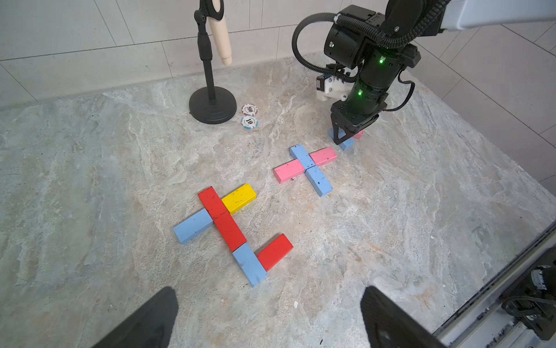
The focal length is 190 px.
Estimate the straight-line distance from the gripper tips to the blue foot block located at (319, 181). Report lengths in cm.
32.9 cm
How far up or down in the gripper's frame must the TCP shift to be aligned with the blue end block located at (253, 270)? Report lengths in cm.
16.9 cm down
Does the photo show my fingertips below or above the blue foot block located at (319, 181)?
Below
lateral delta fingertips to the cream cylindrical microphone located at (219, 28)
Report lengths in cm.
9.7 cm left
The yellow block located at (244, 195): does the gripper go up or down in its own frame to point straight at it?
Down
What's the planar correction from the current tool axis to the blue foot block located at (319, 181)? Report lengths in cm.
10.3 cm right, 9.5 cm down
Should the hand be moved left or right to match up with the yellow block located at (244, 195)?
Left
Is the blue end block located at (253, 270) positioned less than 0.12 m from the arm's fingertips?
No
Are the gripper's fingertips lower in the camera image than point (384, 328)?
No
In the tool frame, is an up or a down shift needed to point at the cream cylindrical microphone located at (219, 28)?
Up
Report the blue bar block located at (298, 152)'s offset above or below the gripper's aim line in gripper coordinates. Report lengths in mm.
54 mm down
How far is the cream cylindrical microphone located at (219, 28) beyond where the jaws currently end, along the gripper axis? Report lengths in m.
0.394 m
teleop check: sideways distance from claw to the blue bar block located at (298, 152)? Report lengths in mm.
63 mm right
